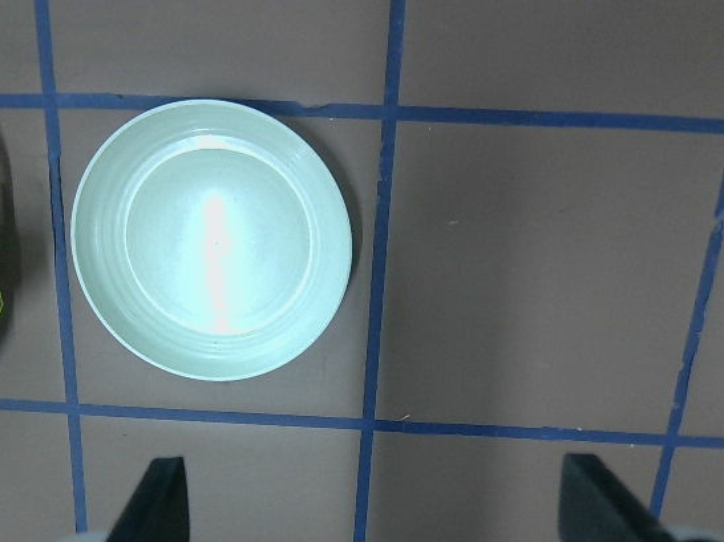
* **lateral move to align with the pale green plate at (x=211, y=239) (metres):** 0.103 to the left
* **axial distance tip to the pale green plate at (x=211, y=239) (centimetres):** 30.2
